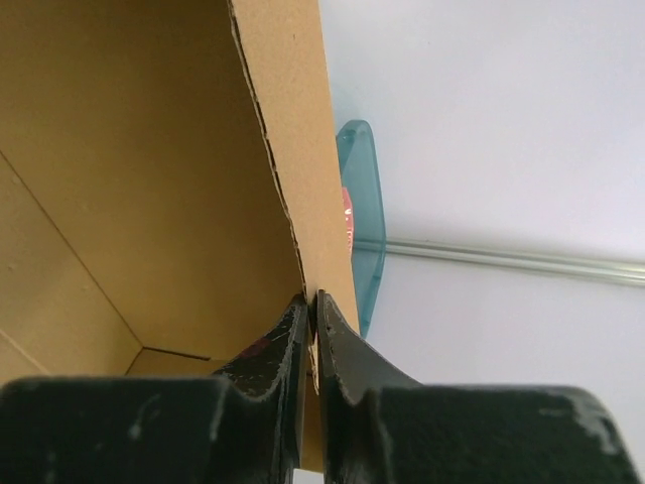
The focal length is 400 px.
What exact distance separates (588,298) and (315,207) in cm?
73.5

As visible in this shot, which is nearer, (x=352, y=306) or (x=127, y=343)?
(x=352, y=306)

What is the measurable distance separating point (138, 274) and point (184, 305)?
1.35 inches

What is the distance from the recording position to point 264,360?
0.084m

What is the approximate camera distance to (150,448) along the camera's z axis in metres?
0.030

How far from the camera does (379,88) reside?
56.5cm

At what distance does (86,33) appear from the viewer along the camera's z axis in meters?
0.157

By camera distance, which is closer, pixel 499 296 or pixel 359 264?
pixel 499 296

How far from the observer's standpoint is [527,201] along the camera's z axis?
647 millimetres

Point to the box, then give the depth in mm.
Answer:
(152, 162), 189 mm

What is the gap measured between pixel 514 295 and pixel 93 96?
730mm

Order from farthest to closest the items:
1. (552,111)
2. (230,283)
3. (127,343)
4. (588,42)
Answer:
(552,111) > (588,42) > (127,343) > (230,283)

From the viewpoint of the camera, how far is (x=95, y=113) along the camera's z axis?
179 mm

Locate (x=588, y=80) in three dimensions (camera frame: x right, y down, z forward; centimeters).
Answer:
(32.2, -20.0, 47.3)

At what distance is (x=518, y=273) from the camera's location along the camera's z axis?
748 millimetres

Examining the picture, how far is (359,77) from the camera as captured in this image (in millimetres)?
560

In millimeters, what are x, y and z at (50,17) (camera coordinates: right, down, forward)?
(-109, -92, 157)

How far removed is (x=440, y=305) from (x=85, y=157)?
0.661 metres
